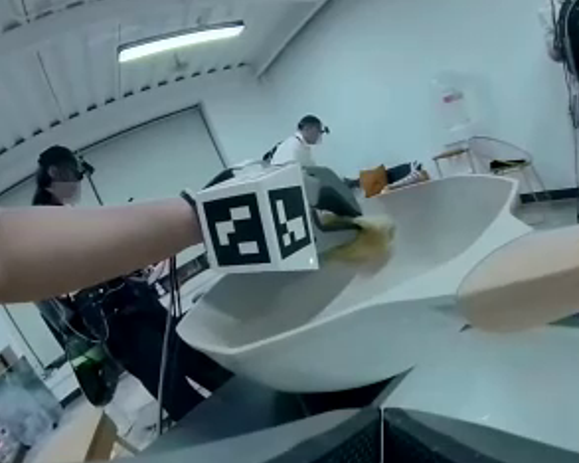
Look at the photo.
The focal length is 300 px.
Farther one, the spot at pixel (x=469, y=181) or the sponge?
the sponge

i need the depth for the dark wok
not visible

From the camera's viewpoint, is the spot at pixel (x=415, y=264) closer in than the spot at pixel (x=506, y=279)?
no

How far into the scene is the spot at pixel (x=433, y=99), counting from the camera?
253.4 cm

